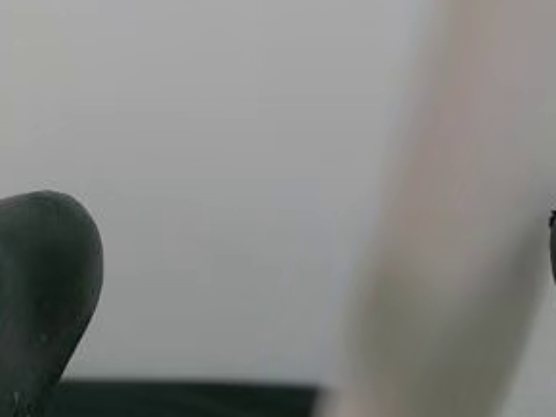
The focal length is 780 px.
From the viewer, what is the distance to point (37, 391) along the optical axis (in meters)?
0.078

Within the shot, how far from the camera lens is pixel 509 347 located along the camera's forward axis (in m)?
0.106

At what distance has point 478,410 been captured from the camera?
10.8cm

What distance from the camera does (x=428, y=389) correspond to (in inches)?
4.14

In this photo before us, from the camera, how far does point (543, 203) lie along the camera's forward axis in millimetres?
101

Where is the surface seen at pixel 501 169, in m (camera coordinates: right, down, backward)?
(0.028, -0.005, -0.099)

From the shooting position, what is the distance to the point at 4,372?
69 millimetres

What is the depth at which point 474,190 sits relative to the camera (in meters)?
0.100

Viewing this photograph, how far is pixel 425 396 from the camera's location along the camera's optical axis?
105 millimetres

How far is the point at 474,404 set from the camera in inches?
4.22
